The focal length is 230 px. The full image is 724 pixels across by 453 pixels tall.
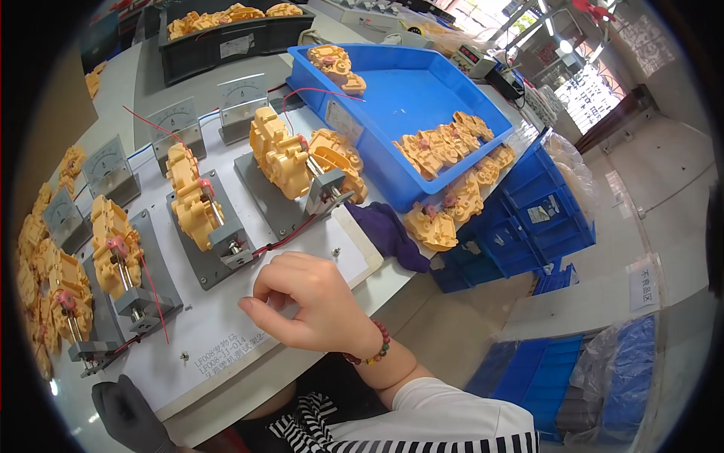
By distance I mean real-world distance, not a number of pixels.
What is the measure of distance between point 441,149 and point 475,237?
0.595 meters

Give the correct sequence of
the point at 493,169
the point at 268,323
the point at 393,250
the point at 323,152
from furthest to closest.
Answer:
the point at 493,169 → the point at 393,250 → the point at 323,152 → the point at 268,323

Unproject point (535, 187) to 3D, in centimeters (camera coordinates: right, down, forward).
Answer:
(56.7, -17.2, 63.2)

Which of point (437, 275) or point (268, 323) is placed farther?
point (437, 275)

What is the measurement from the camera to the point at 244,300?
160 millimetres

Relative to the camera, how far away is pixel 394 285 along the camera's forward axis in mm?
347

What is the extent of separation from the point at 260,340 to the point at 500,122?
2.821ft

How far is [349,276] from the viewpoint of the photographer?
9.86 inches

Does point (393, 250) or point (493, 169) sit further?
point (493, 169)

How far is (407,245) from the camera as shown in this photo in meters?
0.340

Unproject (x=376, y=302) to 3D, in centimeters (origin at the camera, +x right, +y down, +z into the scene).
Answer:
(0.9, 9.3, 32.7)

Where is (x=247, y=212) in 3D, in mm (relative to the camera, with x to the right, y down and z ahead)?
(-133, -27, 225)

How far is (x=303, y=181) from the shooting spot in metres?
0.195

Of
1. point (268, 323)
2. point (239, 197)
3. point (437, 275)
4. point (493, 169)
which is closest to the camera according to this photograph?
point (268, 323)

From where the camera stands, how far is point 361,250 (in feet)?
0.874

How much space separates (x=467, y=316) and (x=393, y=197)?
1.242 meters

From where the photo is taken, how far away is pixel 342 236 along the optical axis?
0.867 feet

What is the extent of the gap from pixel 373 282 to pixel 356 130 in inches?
9.74

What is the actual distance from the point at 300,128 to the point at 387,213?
0.238 metres

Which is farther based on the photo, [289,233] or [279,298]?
[289,233]

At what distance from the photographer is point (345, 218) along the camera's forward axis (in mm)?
273

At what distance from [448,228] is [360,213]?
0.592 ft

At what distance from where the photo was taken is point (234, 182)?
0.752ft
